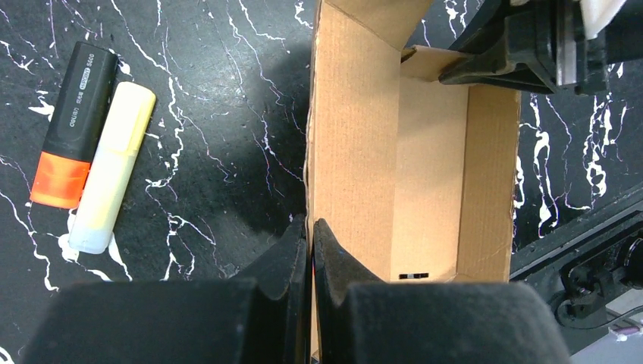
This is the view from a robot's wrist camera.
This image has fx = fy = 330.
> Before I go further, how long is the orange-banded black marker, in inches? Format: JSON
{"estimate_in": 4.1}
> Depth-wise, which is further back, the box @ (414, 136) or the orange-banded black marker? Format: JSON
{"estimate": "box"}
